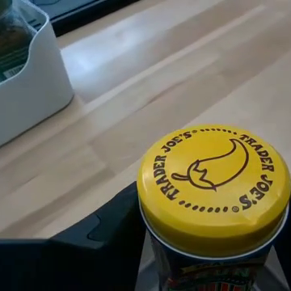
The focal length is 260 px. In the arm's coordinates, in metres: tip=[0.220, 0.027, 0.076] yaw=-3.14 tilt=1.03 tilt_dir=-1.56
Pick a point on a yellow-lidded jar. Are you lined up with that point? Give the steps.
Yellow-lidded jar: at (213, 179)
Going straight down, the gripper lands at: (199, 193)
Error right in the image ≈ 0.003 m
Error up in the image ≈ -0.010 m (measured in the arm's xy plane; from this camera angle, the point appears above the landing spot)
Image right, in the arm's axes = (cos(yaw), sin(yaw)) = (cos(-3.14), sin(-3.14)) = (-1.000, -0.002)
Image up, in the arm's axes = (-sin(yaw), cos(yaw)) = (0.002, -1.000)
Move = error right × image right + error up × image up = 0.003 × (-1.000, -0.002) + (-0.010) × (0.002, -1.000) = (-0.003, 0.010) m
New position = tip + move = (0.220, 0.027) + (-0.003, 0.010) = (0.217, 0.037) m
Length of the move = √((-0.003)² + 0.010²) = 0.010 m
Lined up (within 0.02 m)? 0.010 < 0.02, so yes
